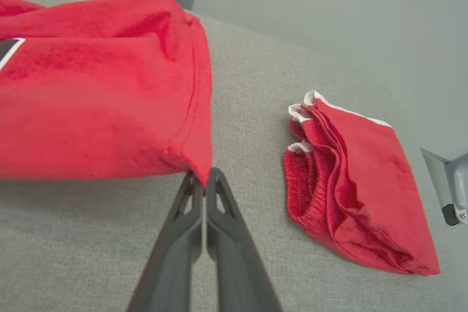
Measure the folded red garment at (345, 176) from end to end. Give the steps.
Real size ≈ 18.5 cm
Endpoints: (322, 96), (372, 267)
Size in the image = √((372 − 322)² + (267 − 96)²) = 178 px
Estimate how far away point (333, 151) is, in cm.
25.5
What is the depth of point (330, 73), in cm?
42.2
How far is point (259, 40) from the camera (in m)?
0.422
